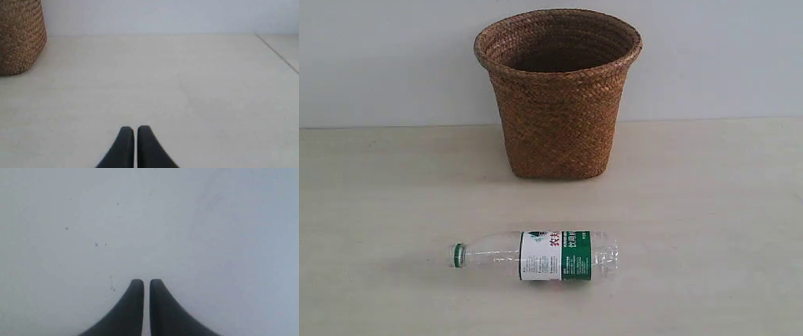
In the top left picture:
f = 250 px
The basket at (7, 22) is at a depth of 44.7 centimetres.
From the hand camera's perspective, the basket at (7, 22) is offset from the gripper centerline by 0.7 centimetres up.
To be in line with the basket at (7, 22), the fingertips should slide 22.7 centimetres to the left.
